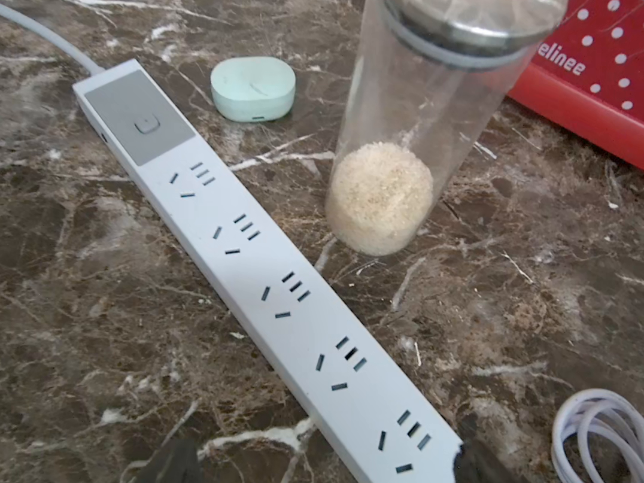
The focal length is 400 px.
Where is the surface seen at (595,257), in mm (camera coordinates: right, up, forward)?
(190, -10, 279)

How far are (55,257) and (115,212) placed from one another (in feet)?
0.131

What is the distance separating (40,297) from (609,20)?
37.9cm

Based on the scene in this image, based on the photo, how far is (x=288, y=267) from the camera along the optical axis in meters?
0.213

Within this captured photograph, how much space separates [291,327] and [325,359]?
0.072ft

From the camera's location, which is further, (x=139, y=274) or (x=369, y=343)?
(x=139, y=274)

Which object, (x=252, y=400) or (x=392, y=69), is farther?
(x=252, y=400)

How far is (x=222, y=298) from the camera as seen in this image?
213 mm

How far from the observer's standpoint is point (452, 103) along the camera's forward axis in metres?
0.150

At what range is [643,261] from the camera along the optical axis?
11.12 inches

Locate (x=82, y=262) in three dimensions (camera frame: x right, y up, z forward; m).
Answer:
(-0.137, -0.011, 0.232)

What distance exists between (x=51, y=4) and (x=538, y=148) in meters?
0.409

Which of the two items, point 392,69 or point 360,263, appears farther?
point 360,263

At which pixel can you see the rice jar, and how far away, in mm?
(380, 199), 211 mm

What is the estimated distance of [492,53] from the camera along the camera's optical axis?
0.129 meters

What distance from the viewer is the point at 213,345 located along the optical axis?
0.221m

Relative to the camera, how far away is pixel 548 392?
233 mm

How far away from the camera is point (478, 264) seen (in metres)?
0.265
